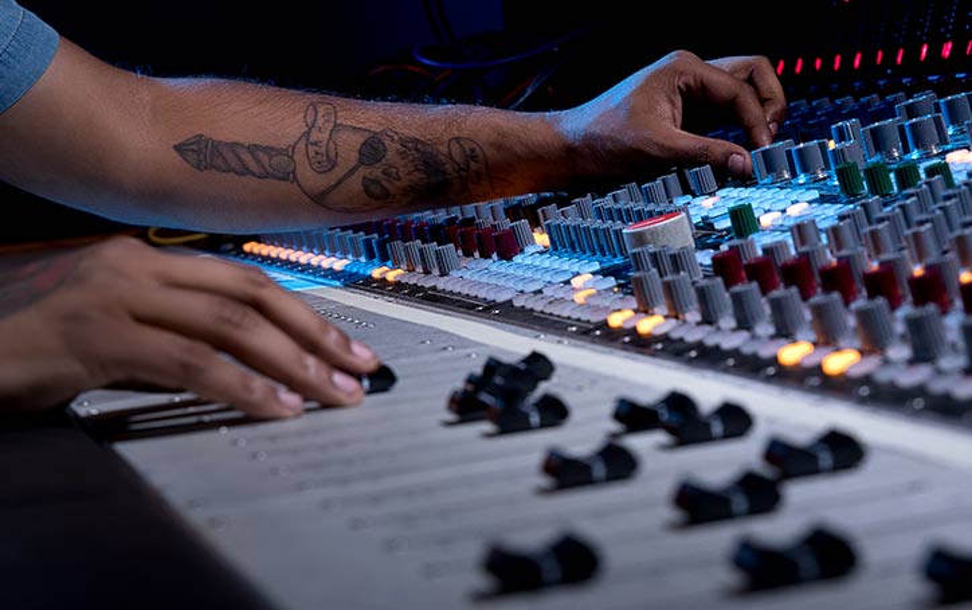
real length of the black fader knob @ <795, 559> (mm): 24
